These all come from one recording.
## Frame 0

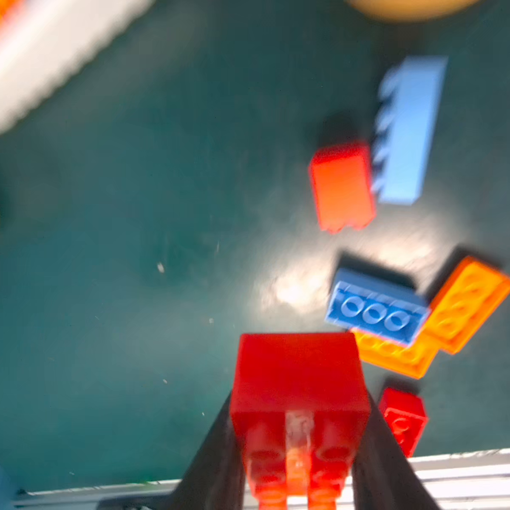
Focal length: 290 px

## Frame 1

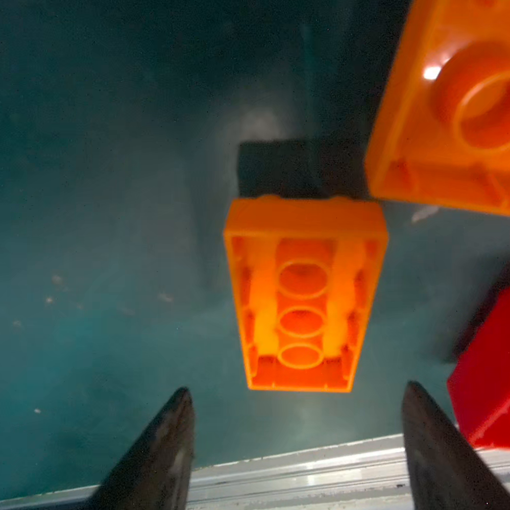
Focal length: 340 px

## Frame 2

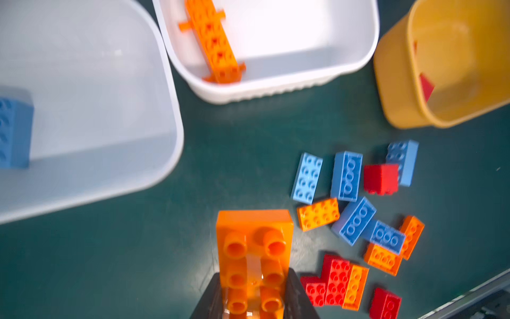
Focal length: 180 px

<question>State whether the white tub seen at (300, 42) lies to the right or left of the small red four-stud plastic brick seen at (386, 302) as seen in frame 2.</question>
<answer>Left</answer>
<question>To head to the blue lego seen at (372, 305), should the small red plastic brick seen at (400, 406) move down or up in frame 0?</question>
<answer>Up</answer>
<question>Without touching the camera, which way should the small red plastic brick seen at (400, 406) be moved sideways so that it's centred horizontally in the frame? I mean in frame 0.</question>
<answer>Left</answer>
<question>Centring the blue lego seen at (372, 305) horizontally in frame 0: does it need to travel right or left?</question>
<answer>Left</answer>
